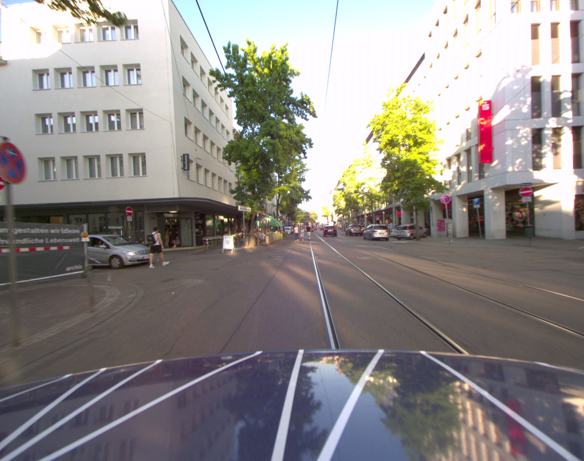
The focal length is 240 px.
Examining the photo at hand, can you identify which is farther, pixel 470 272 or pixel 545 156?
pixel 545 156

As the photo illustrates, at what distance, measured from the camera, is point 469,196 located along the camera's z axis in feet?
72.0

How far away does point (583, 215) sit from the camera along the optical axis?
15.2 m

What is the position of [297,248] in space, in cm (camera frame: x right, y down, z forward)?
(50, 143, 1859)

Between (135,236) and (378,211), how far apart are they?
3868cm

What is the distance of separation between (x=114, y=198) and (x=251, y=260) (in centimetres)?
1209

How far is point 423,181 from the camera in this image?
19.9 meters

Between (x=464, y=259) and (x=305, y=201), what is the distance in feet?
142

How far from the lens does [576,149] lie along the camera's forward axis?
49.4ft

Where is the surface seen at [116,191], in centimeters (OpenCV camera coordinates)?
(-1237, -272, 1732)

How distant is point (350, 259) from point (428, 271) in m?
3.80

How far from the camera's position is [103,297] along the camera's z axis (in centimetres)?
657

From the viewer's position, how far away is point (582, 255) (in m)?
9.59

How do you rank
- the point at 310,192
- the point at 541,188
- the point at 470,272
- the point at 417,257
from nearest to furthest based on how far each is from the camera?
the point at 470,272 < the point at 417,257 < the point at 541,188 < the point at 310,192

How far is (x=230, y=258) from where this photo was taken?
14.0m

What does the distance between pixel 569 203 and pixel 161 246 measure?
24768 mm

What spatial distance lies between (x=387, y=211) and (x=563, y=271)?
39210 millimetres

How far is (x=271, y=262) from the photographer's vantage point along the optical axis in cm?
1150

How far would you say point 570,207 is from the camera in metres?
15.0

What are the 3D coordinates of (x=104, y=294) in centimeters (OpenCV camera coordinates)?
(-521, 179, 681)

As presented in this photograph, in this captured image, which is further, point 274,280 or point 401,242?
point 401,242

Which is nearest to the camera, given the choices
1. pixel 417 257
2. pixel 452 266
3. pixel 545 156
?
pixel 452 266

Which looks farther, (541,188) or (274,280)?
(541,188)
